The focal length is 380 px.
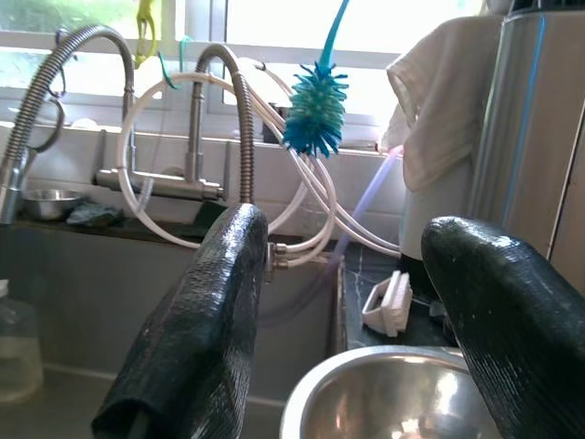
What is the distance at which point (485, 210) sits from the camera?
0.267 meters

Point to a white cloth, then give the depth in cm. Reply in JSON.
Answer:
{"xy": [433, 98], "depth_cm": 33.8}

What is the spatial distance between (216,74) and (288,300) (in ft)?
0.985

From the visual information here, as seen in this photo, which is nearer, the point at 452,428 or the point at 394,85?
the point at 452,428

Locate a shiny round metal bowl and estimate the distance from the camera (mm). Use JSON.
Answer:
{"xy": [387, 399], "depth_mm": 178}

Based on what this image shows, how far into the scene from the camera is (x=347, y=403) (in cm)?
17.0

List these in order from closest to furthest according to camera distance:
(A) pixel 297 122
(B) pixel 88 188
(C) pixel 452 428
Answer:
(C) pixel 452 428 → (A) pixel 297 122 → (B) pixel 88 188

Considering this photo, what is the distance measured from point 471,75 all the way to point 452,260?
0.304m

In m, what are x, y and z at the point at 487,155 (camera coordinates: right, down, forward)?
(0.139, -0.046, 0.266)

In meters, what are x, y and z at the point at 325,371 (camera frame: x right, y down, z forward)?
(0.015, 0.069, 0.171)

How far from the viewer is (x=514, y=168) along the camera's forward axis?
25.2 centimetres

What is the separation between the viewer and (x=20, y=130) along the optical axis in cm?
33.9

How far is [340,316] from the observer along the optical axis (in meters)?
0.319

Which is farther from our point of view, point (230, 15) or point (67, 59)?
point (230, 15)

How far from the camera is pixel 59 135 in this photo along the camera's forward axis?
521mm

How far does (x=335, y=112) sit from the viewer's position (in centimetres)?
34.2

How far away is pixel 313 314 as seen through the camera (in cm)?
47.9

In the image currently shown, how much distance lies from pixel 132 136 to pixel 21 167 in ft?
0.557

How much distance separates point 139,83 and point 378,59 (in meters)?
0.320
